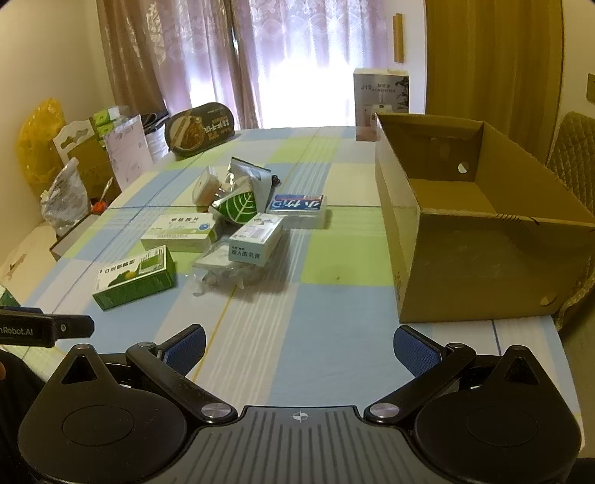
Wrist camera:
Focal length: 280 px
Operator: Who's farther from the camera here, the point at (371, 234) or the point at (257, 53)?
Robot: the point at (257, 53)
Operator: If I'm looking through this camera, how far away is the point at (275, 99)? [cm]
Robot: 152.0 centimetres
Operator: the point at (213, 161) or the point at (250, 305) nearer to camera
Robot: the point at (250, 305)
